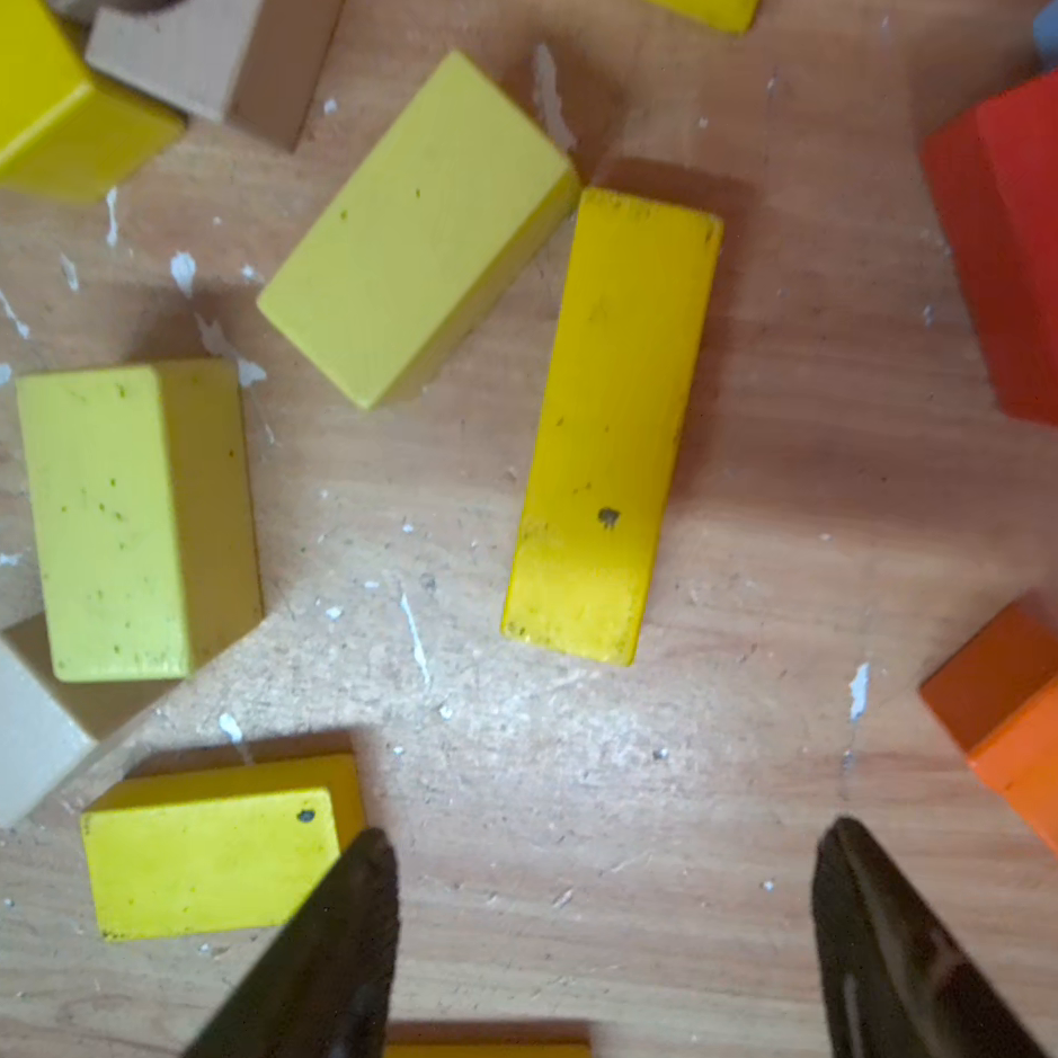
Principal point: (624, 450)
Input: Where is the yellow bar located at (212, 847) located with respect to the camera? Answer as x, y, z in millimetres, with axes x right, y down, z forward.
Output: (-92, 87, 172)
